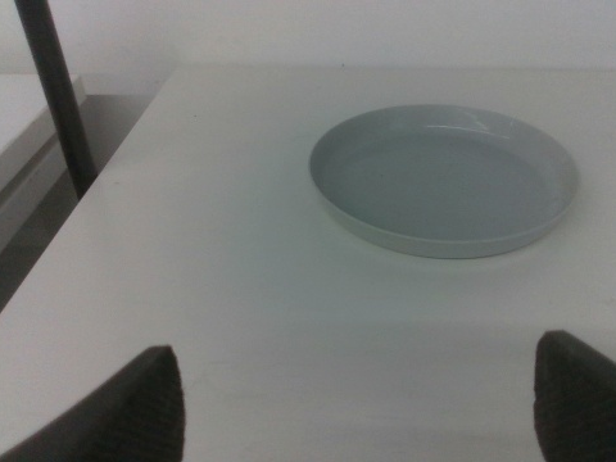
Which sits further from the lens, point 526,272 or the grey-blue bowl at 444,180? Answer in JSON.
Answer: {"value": "grey-blue bowl at 444,180"}
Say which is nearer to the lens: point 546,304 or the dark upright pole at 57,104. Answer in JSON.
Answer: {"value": "point 546,304"}
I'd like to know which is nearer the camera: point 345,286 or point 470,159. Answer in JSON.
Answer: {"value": "point 345,286"}
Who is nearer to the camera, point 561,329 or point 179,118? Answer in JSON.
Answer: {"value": "point 561,329"}
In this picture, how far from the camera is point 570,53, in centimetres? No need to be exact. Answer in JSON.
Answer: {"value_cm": 56}
